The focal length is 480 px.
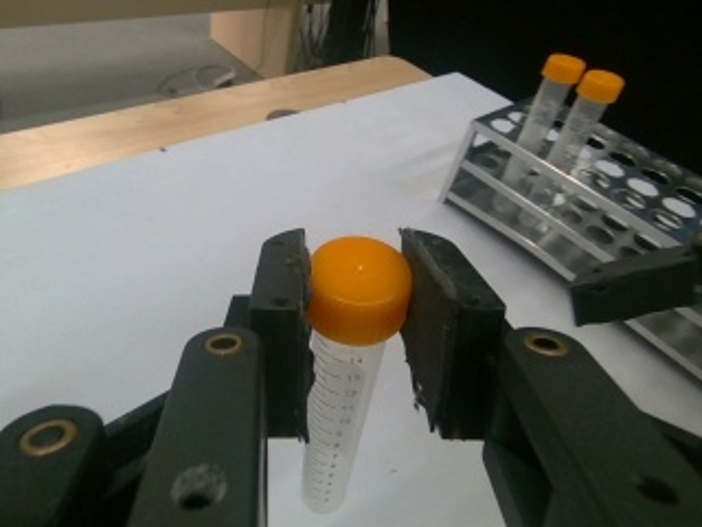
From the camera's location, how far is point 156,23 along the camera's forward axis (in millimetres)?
2162

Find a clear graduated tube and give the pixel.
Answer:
(338,420)

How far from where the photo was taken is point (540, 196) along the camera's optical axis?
345 mm

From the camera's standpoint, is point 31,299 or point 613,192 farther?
point 613,192

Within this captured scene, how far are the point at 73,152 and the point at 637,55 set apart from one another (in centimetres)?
101.6

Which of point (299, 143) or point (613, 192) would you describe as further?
point (299, 143)

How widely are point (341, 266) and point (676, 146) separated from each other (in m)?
1.08

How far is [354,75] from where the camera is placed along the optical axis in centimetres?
58.1

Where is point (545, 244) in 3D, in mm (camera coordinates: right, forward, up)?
(135, 349, 13)

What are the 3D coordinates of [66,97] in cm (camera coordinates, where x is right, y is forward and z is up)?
(-99.3, 156.8, 58.0)

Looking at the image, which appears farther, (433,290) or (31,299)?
(31,299)

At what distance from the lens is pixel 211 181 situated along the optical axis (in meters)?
0.35

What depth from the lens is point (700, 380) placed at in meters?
0.31

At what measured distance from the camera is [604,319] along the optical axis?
0.19 m

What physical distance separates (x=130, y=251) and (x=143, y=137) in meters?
0.17

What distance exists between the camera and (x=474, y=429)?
8.6cm

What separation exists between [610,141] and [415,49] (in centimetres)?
117.7

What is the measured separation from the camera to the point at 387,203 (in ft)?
1.24
